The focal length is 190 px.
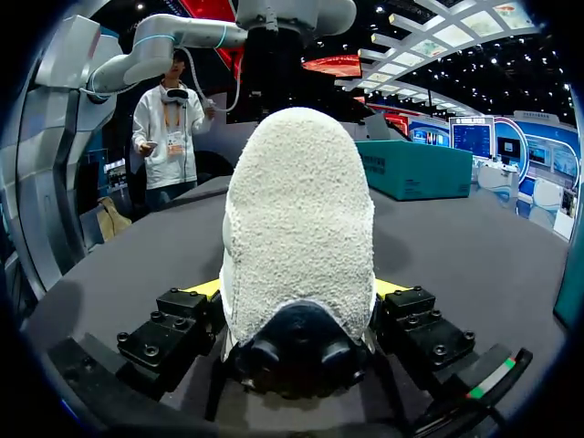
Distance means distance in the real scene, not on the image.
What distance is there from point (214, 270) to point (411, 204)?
0.400 metres

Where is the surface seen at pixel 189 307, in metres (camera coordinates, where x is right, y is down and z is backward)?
(-0.044, 0.040, -0.064)

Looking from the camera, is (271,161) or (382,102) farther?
(382,102)

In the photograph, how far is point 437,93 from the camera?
461.8 centimetres

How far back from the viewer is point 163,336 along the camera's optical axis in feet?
0.149

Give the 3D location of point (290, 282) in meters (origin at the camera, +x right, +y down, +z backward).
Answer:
(-0.002, 0.025, -0.063)

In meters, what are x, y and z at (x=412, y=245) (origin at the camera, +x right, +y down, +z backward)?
(0.151, 0.045, -0.216)

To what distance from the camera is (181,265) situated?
0.192m

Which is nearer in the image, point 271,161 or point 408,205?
point 271,161

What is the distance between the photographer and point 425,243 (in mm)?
216

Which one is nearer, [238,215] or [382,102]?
[238,215]

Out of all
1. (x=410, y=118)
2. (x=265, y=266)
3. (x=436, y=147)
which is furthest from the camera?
(x=410, y=118)

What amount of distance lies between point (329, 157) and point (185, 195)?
2.036 ft

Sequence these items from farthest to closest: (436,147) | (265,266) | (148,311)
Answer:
1. (436,147)
2. (148,311)
3. (265,266)

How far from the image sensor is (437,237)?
8.82 inches

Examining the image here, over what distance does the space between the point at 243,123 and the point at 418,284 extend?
2.721 metres

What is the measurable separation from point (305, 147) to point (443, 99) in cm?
820.1

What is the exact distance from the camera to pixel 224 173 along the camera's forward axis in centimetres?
256.1

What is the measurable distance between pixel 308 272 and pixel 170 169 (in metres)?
1.144

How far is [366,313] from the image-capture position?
0.222ft

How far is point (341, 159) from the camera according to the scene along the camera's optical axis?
7.1 cm

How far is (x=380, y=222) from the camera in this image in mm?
298

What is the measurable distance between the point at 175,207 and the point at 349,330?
0.500 metres
